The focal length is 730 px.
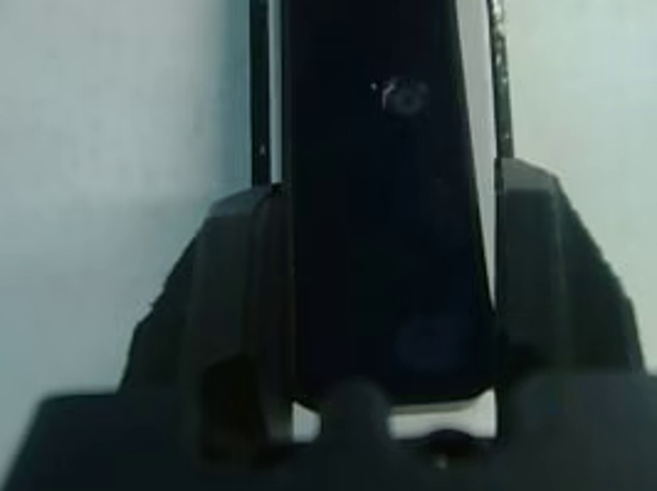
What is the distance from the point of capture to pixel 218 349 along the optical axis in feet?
0.263

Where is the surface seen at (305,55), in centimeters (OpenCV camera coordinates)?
(-0.4, -3.1, 11.9)

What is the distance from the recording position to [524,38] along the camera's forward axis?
0.165 metres

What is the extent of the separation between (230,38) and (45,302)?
2.64 inches

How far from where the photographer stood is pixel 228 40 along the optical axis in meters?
0.160

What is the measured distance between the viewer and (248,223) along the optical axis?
9.9cm

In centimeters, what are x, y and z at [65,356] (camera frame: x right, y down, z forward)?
(-5.1, 2.2, 14.8)

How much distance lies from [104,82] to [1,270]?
4.4 centimetres

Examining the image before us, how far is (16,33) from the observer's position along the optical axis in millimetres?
158

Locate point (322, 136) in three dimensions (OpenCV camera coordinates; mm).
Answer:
(-1, -17, 114)

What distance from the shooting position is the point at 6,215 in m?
0.151

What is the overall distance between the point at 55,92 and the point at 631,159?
0.414ft

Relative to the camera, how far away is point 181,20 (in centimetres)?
16.0

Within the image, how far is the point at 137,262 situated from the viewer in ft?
0.497

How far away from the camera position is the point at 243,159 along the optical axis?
0.156 metres
